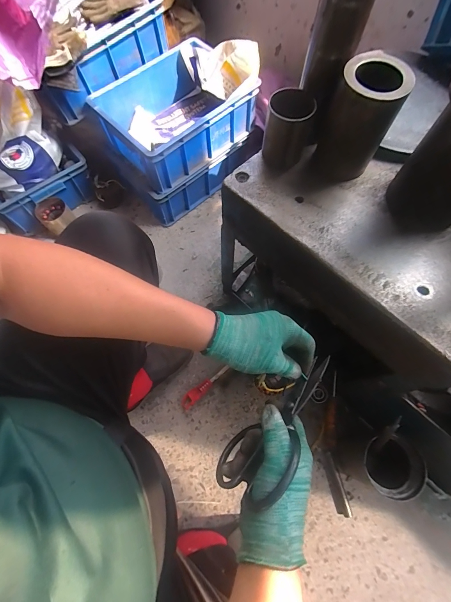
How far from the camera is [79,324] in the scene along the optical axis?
0.331 meters

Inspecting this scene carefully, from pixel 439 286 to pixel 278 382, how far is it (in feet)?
0.934

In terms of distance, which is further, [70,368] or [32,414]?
[70,368]

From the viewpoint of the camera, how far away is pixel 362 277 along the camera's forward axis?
0.412 metres

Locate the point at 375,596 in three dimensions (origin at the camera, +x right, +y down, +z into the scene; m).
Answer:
(0.333, 0.657, 0.637)

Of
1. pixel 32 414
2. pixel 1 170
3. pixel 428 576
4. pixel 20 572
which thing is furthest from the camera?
pixel 1 170

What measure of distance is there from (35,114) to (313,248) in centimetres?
82.7

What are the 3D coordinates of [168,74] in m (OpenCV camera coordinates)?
(-0.173, -0.690, 0.872)

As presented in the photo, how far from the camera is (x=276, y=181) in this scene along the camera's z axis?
47.2 centimetres

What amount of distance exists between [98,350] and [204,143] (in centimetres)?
65.8

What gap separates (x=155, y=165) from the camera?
2.416 feet

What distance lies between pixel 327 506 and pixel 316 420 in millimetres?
192

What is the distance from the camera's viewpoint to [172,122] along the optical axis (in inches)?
35.58

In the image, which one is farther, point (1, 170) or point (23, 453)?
point (1, 170)

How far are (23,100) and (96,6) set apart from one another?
1.139 feet

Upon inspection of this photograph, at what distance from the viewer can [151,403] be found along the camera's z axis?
2.524 ft

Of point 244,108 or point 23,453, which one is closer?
point 23,453

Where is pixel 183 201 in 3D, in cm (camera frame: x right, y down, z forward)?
(-13.4, -31.9, 92.1)

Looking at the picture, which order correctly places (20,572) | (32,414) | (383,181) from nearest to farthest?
(20,572) → (32,414) → (383,181)

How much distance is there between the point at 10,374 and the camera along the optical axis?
1.230ft

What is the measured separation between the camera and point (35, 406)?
31.5 centimetres

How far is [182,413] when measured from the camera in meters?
0.760

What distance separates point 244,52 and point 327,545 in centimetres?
123.4
